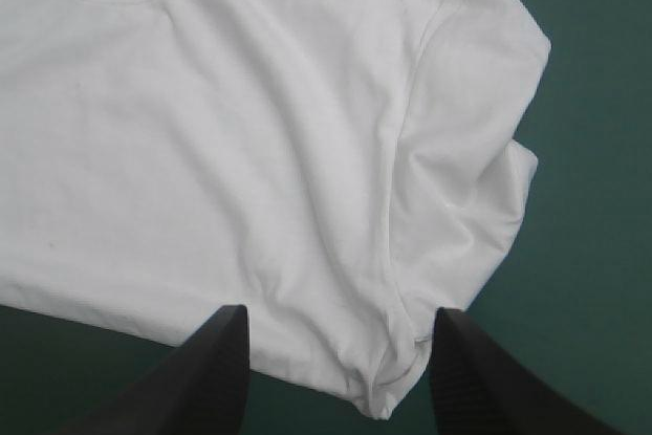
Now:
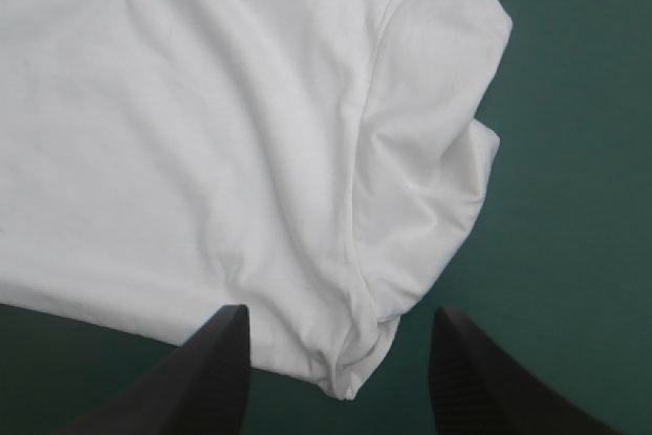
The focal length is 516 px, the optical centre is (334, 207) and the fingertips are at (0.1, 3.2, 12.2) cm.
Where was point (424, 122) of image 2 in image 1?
[461, 142]
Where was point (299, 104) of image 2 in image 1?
[337, 125]
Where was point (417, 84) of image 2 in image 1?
[455, 105]
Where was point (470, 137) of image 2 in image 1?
[508, 158]
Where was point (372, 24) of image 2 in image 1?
[410, 48]
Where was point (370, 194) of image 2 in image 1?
[407, 213]
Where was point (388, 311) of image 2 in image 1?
[425, 331]
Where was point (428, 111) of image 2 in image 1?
[465, 132]
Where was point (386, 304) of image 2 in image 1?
[423, 324]
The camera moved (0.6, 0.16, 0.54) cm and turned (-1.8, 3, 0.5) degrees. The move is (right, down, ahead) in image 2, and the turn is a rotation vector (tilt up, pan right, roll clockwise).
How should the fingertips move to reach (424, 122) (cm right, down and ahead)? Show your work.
Match in image 1: (461, 142)
Lens distortion: small
Without the rotation = (461, 142) rotated by (1.8, -3, -0.5) degrees = (433, 125)
Parallax in x = 433 − 424 = 9 px, too small to triangulate
Depth ≈ 29.6 cm
Right of the camera = (x − centre x) × depth ÷ focal length = (424 − 334) × 29.6 ÷ 516 = 5.2 cm
Down from the camera = (y − centre y) × depth ÷ focal length = (122 − 207) × 29.6 ÷ 516 = -4.9 cm
Offset = (right, down, depth) − fingertips = (5.2, -4.9, 29.6) − (0.1, 3.2, 12.2) = (5.1, -8.1, 17.4) cm
Between the fingers? no
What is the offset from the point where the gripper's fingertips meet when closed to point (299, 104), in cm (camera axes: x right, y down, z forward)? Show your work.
Match in image 1: (337, 125)
Lens distortion: small
Without the rotation = (337, 125) rotated by (1.8, -3, -0.5) degrees = (309, 108)
Parallax in x = 309 − 299 = 10 px
Pixels from centre = 309 − 334 = -25 px
Depth = (focal length × move right − pixels from centre × move ahead) ÷ parallax = (516 × 0.6 − (-25) × 0.54) ÷ 10 = (309.6 − (-13.5)) ÷ 10 = 323.1 ÷ 10 = 32.3 cm
Right of the camera = (x − centre x) × depth ÷ focal length = (299 − 334) × 32.3 ÷ 516 = -2.2 cm
Down from the camera = (y − centre y) × depth ÷ focal length = (104 − 207) × 32.3 ÷ 516 = -6.4 cm
Offset = (right, down, depth) − fingertips = (-2.2, -6.4, 32.3) − (0.1, 3.2, 12.2) = (-2.3, -9.6, 20.1) cm
Between the fingers? no
